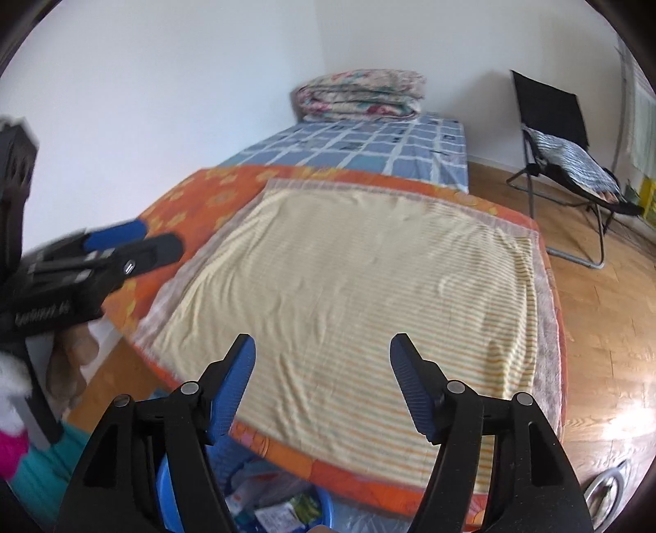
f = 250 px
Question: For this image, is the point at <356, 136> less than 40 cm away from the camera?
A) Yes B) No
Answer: B)

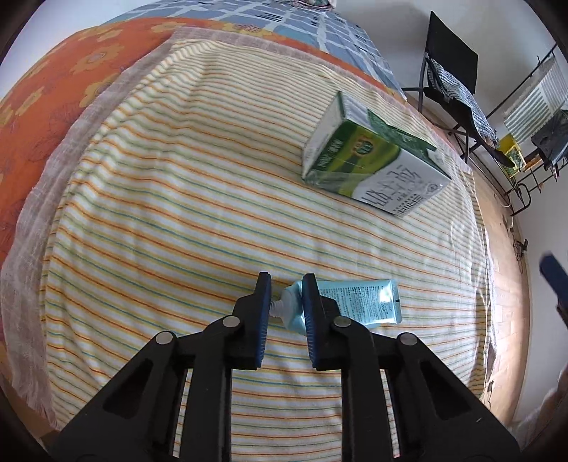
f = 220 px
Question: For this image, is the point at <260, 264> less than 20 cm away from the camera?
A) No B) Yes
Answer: B)

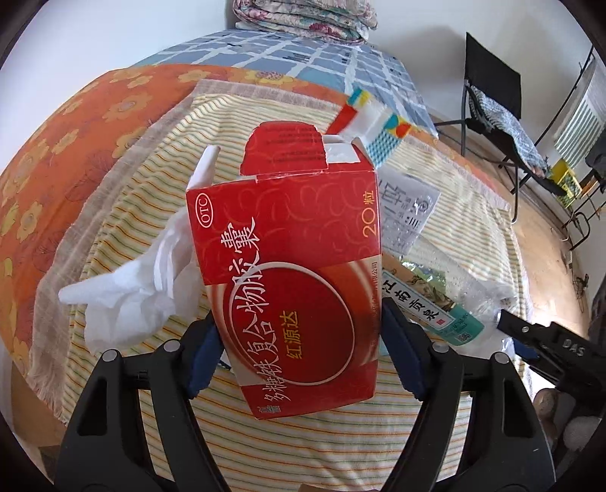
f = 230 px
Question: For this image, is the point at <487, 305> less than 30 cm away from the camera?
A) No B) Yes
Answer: B)

